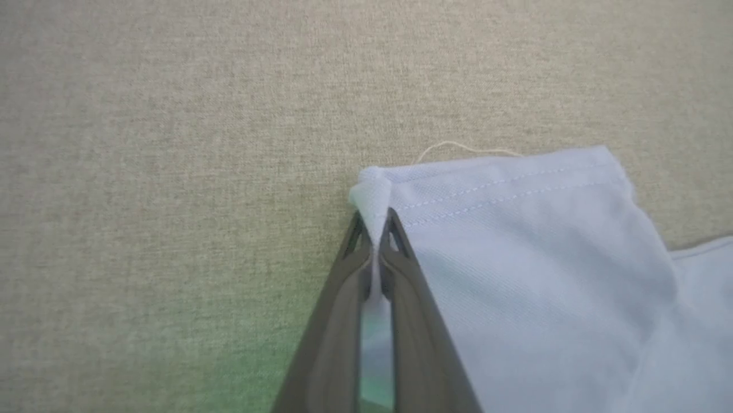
- Range to the point at (450,145)?
- about 0.12 m
- which is deeper the point at (511,22) or the point at (356,88)
- the point at (511,22)
- Where along the depth axis is the point at (633,121), counting from the camera?
- about 0.14 m
- The point at (365,105) to the point at (457,132), how far?
- about 0.04 m
